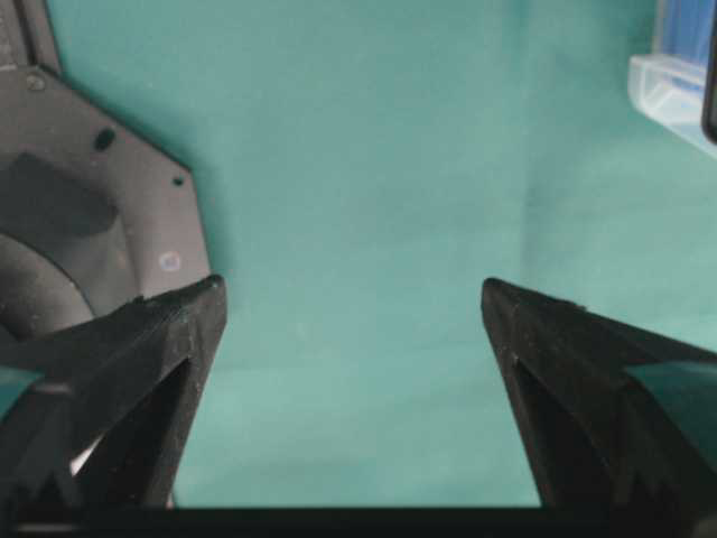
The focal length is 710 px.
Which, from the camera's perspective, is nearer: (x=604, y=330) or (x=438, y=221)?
(x=604, y=330)

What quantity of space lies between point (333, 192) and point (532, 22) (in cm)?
13.3

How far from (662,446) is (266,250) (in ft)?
1.063

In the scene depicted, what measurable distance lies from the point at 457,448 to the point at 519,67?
10.00 inches

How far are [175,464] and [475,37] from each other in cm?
28.5

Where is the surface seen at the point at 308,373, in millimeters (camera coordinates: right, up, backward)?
(-23, -68, -441)

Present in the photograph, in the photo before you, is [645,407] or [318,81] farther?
[318,81]

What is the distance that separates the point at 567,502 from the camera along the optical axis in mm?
121

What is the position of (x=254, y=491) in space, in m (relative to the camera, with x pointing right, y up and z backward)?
(-0.062, -0.154, -0.481)

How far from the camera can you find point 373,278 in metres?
0.414

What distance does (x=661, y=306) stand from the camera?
446mm

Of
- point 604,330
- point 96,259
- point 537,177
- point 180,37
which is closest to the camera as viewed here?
point 604,330

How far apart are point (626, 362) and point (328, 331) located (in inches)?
12.98

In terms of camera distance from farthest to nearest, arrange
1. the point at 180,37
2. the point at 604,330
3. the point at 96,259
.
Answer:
the point at 96,259, the point at 180,37, the point at 604,330

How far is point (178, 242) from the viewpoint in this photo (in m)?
0.382

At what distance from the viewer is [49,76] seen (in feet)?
1.083

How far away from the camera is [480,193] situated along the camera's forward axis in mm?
397

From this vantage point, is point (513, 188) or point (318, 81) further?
point (513, 188)

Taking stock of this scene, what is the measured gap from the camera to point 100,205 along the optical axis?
0.373m

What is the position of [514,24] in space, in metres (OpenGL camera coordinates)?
(0.084, 0.120, -0.357)

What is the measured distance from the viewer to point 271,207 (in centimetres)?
38.8

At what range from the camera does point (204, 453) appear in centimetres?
46.2

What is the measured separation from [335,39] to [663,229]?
8.79 inches
